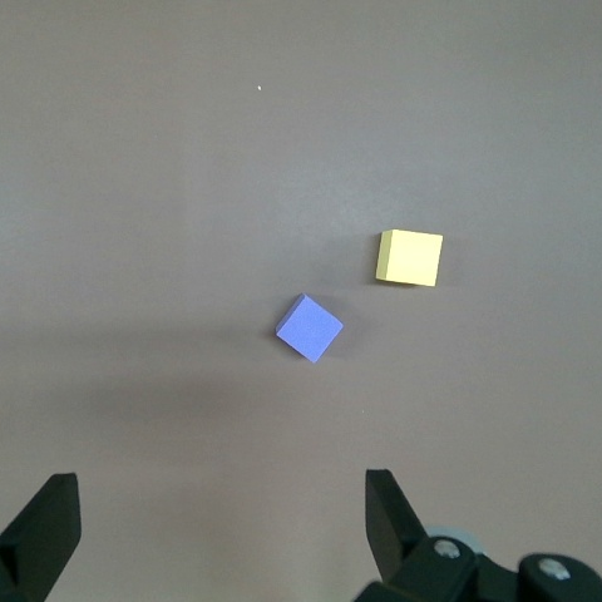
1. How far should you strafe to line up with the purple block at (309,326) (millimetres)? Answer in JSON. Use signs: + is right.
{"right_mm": 81}
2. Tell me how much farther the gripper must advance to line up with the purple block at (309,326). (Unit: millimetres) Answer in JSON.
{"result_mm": 431}
